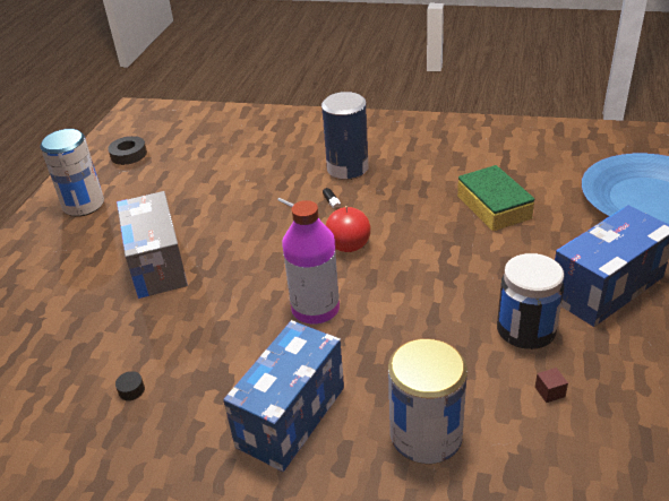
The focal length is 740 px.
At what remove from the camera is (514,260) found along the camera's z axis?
84.0cm

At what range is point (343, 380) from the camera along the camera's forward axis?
0.825 metres

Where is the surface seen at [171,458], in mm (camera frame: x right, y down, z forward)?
(-172, 220, 773)

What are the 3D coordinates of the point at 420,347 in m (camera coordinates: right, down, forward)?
(0.083, 0.095, 0.726)

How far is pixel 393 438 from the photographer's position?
2.491 ft

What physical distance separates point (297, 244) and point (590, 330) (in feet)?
1.167

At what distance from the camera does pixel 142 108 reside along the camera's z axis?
55.06 inches

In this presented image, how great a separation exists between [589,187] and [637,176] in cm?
8.8

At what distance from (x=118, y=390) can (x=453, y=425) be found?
377 millimetres

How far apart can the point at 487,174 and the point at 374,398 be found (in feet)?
1.364

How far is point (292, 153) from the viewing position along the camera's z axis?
1232 millimetres

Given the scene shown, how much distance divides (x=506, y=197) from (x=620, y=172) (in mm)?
200

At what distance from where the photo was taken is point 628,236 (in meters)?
0.887

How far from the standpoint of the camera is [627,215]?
3.015 feet

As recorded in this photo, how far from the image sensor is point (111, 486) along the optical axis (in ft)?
2.459

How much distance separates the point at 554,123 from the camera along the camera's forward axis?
49.07 inches

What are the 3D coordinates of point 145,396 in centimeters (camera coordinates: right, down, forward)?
(-21.8, 16.8, 84.1)

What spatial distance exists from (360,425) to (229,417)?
0.144 meters
